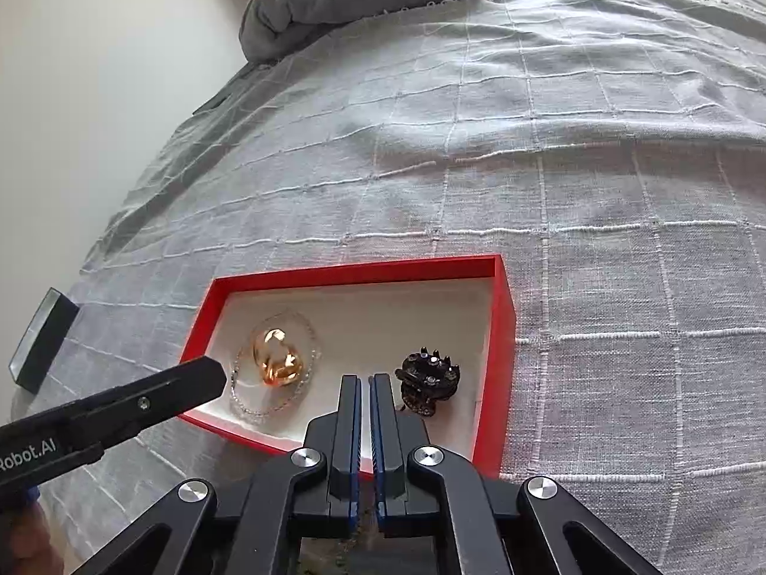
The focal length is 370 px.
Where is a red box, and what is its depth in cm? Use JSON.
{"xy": [493, 398], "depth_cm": 12.5}
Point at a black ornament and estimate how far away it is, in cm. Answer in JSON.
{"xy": [430, 379], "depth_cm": 13.5}
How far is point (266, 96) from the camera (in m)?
0.56
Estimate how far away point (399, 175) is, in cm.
28.6
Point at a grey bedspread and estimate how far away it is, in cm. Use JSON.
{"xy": [621, 122], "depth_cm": 19.4}
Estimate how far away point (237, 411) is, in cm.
18.6
